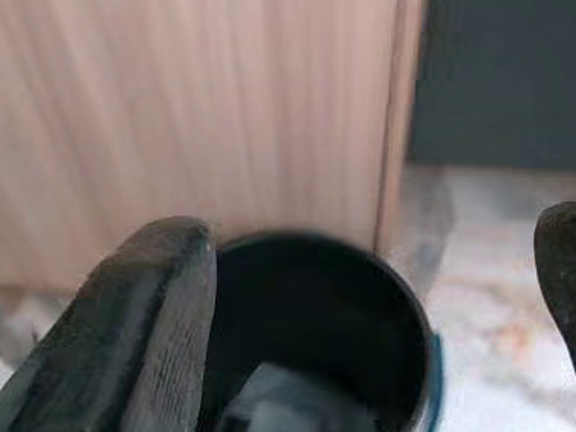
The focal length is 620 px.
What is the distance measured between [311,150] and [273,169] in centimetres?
5.2

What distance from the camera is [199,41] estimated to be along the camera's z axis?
552 millimetres

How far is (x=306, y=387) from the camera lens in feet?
2.632

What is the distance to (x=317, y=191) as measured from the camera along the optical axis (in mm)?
683

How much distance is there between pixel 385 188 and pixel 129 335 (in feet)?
2.012

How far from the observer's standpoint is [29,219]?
80.8 cm

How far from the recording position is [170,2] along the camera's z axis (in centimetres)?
52.5

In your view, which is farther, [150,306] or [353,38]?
[353,38]

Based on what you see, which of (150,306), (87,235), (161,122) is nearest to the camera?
(150,306)

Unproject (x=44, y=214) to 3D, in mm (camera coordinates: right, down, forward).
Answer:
(-308, -1, 795)

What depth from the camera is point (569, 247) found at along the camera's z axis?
8.7 centimetres

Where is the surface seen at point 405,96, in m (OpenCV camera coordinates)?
(0.107, -0.109, 0.559)

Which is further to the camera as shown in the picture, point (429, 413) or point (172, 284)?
point (429, 413)

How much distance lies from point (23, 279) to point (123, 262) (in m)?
0.948

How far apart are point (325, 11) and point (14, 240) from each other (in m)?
0.566

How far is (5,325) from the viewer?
979mm

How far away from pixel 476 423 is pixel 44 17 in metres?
0.718

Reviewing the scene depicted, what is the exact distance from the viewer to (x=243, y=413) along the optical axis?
0.775 metres

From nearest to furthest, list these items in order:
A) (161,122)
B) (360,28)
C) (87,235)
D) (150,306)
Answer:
(150,306) → (360,28) → (161,122) → (87,235)

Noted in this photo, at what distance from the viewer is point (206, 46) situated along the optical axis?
0.554m

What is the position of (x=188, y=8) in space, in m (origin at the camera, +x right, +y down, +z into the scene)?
(-0.083, -0.174, 0.526)

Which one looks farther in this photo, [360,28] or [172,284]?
[360,28]

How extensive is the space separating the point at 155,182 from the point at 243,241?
0.405 ft
